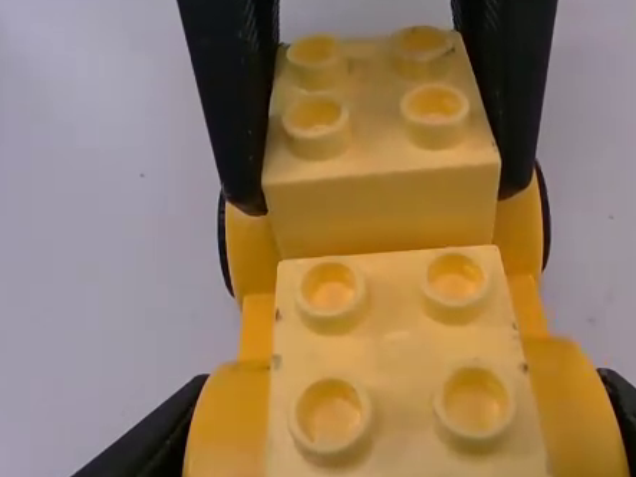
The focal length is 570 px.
How would you describe where the raised block at x=384, y=150 is, relative to the fingers, on all three gripper axes in centimetres? Format: JSON Count right and down and forward as positive. Answer: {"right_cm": -0.3, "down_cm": -4.2, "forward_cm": 0.9}
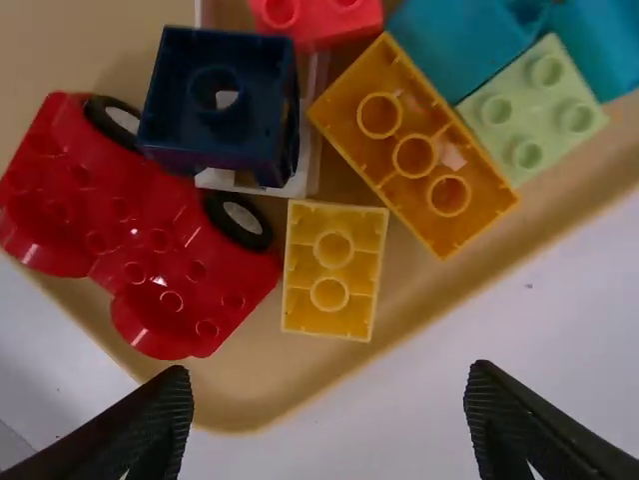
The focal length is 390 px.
How would you describe where the pale green block at x=544, y=96 is, relative to the fingers, on all three gripper axes in centimetres? Format: JSON Count right and down and forward as positive. Answer: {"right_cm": 6.1, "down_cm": -6.2, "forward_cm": 4.6}
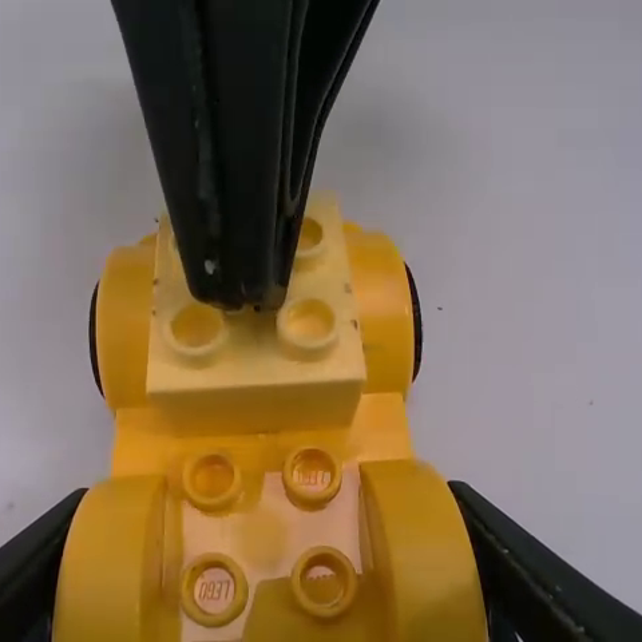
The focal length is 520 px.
How would you describe where the pale yellow brick at x=256, y=376 is, relative to the fingers, on all three gripper axes in centimetres? Format: JSON Count right and down and forward as positive. Answer: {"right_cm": -0.2, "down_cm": -3.3, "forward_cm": -0.5}
